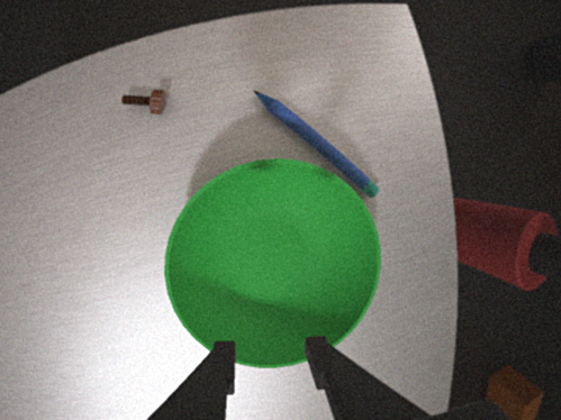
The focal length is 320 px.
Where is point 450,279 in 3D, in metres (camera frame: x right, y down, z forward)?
(0.172, 0.067, 0.292)

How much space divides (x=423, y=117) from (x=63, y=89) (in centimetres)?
31.3

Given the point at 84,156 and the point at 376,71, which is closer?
the point at 84,156

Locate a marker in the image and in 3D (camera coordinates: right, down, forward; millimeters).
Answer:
(319, 144), at (30, -50, 243)

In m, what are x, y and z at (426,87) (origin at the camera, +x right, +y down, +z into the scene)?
(0.136, -0.112, 0.265)

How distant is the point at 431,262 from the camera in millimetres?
285

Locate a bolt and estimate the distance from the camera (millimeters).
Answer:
(153, 101), 212 millimeters

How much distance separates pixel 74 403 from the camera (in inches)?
9.65

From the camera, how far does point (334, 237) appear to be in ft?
0.826

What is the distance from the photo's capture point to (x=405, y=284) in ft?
0.928

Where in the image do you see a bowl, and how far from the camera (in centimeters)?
(272, 261), 25.5 centimeters

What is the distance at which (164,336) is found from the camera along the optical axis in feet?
0.828

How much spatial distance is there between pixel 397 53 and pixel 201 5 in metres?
0.980

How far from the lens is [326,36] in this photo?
245 mm

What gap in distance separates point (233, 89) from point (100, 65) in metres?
0.113

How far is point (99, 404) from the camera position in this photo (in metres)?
0.250

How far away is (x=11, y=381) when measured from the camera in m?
0.230

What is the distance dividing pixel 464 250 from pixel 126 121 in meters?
0.412
